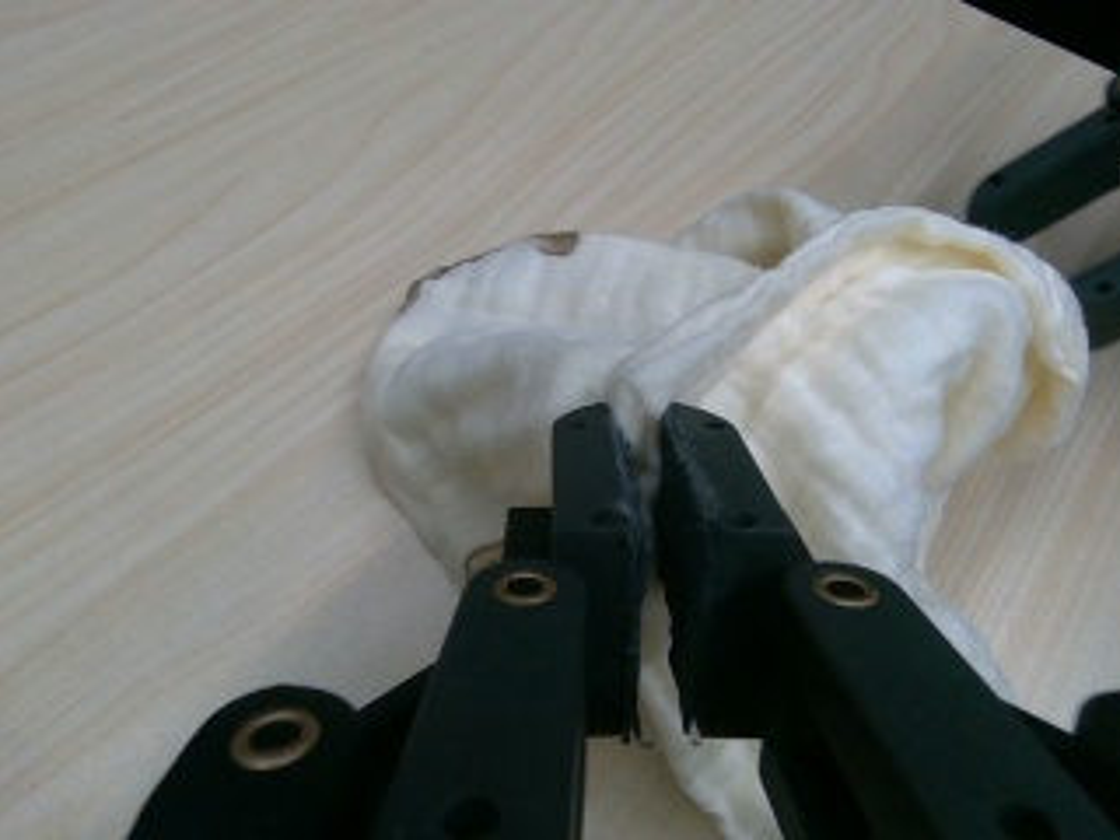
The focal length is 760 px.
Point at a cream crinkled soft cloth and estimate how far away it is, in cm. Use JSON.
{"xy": [873, 334], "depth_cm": 12.4}
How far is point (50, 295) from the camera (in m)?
0.199
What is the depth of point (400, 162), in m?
0.243
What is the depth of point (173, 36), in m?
0.266
